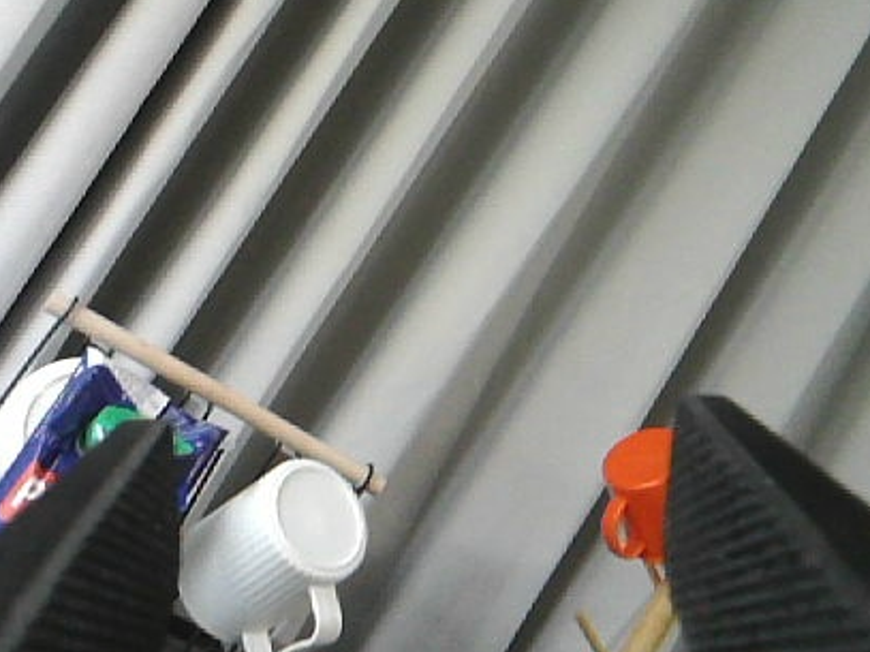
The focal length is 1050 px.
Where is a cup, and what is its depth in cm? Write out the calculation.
Location: (266, 559)
Opposite edges: (201, 628), (363, 512)
Apparent span = sqrt((363 - 201)**2 + (628 - 512)**2) = 199 px
Actual span ~ 11.7 cm
Distance = focal length * actual span / apparent span = 1050 * 11.7 / 199 = 61.7 cm
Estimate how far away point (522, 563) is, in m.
0.87
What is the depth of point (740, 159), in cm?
90.3
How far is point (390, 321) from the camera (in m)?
0.86
